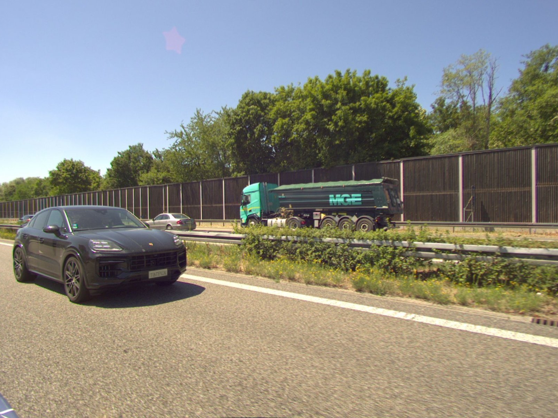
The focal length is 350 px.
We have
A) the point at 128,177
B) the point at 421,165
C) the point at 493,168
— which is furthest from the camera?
the point at 128,177

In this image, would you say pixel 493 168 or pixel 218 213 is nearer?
pixel 493 168

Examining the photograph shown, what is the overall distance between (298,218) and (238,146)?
14.8 metres

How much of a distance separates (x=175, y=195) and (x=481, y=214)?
34181mm

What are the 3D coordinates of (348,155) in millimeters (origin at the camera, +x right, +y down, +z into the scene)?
(6112, -4681, 31553)

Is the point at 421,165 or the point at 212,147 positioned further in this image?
the point at 212,147

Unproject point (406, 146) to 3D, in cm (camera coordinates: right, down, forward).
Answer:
(1023, -493, 2897)

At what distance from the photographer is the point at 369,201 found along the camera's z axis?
818 inches

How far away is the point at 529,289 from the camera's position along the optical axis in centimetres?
574

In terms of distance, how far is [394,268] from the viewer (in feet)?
24.8

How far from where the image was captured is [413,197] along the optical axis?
19.3 meters

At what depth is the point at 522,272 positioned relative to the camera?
20.7ft

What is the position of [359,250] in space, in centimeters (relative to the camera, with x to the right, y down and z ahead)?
(179, 91, 799)

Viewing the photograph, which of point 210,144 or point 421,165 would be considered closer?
point 421,165

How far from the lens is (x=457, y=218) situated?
83.4 feet

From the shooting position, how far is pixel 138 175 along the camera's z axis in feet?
169

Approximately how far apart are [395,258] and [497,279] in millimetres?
1757

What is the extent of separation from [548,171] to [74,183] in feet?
241

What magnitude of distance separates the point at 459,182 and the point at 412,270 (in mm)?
20633

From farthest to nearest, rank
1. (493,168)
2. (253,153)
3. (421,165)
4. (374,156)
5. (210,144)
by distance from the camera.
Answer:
(210,144) > (253,153) > (374,156) > (421,165) > (493,168)

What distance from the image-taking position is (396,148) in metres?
29.2

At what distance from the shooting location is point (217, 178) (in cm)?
4420

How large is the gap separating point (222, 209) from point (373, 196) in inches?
888
